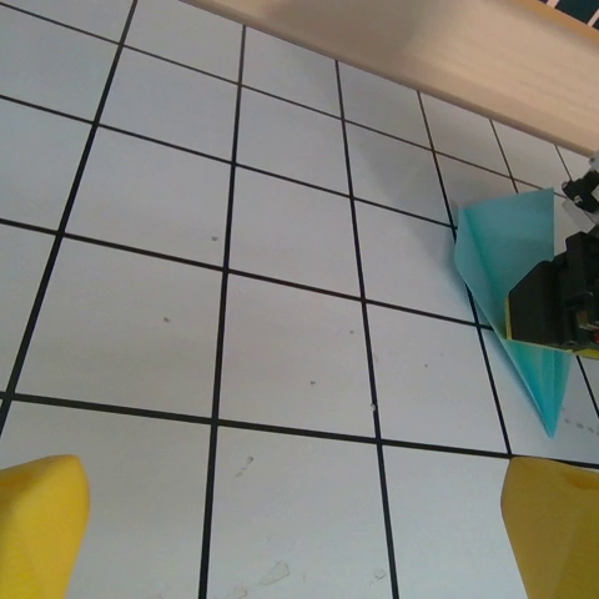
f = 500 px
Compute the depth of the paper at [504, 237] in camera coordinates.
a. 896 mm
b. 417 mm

b

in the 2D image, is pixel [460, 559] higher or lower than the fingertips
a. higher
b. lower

b

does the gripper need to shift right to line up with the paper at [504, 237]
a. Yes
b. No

a

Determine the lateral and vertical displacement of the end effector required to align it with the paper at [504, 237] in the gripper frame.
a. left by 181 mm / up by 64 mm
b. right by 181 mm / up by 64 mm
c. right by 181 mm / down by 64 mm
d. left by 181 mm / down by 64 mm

c

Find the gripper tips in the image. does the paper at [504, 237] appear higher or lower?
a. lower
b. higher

b

